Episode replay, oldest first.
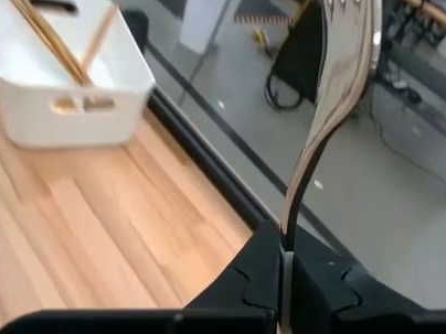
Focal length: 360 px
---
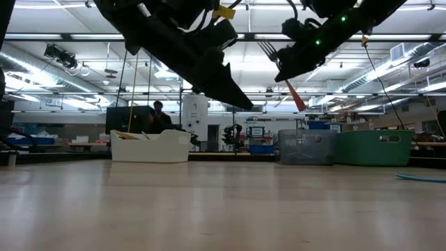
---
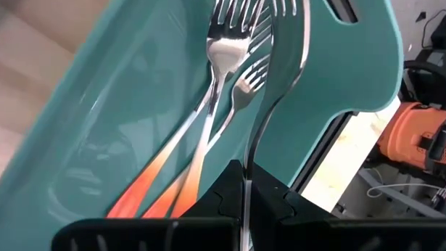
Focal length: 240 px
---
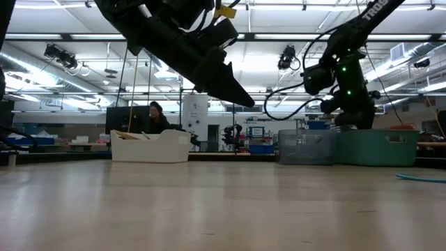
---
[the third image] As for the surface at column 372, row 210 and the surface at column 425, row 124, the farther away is the surface at column 372, row 210.
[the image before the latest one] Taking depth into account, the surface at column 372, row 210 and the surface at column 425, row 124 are 1.02 m apart.
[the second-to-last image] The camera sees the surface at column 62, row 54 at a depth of 0.12 m.
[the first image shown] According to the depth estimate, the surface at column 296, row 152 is 1.96 m from the camera.
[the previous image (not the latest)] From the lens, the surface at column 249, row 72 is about 0.17 m away.
